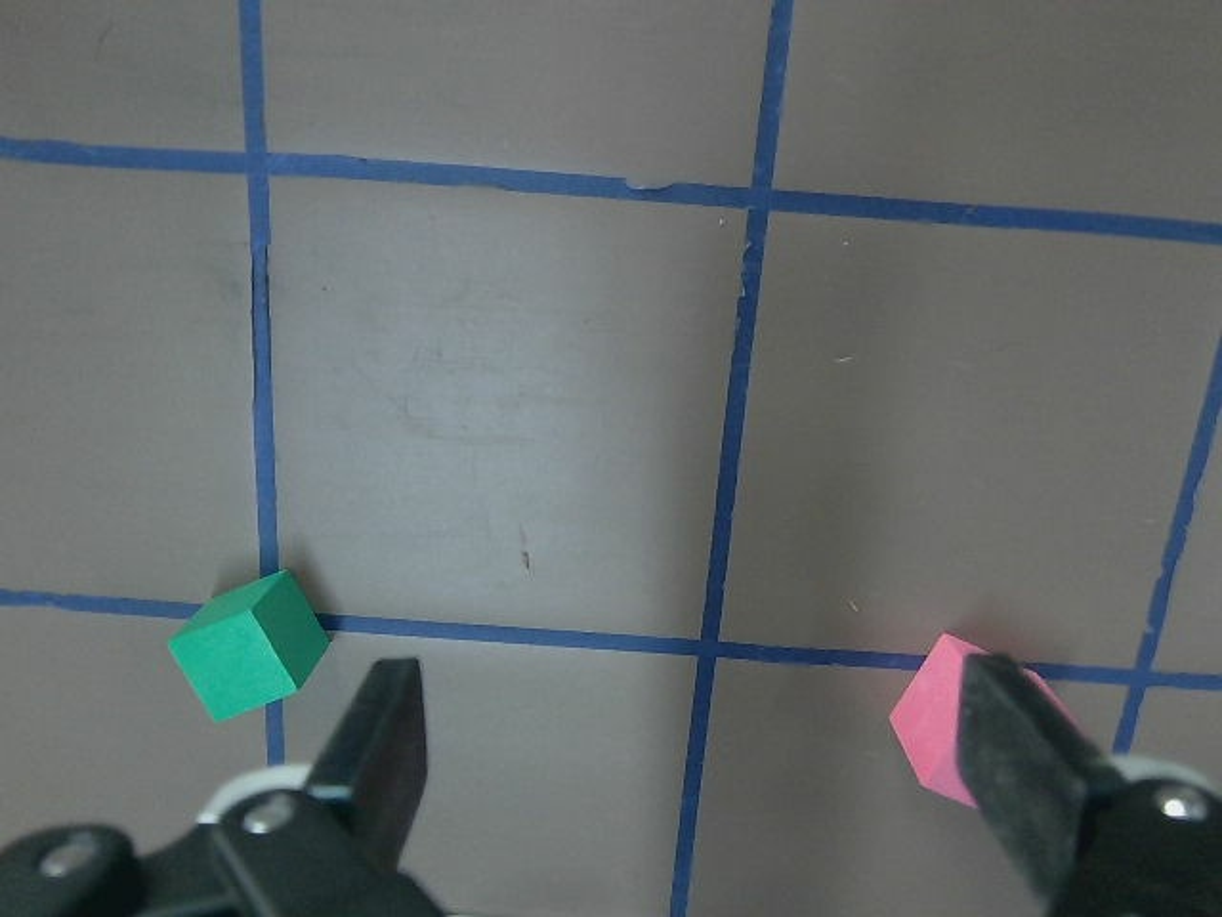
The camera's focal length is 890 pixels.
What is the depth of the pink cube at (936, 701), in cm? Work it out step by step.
Real size ≈ 7.7 cm
Endpoints: (931, 787), (940, 636)
Size in pixels = sqrt((940 - 931)^2 + (787 - 636)^2) = 151 px
Distance from the camera = focal length * real size / size in pixels = 890 * 7.7 / 151 = 45.4 cm
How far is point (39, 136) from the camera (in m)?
0.417
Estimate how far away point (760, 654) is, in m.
0.489
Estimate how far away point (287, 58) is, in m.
0.407
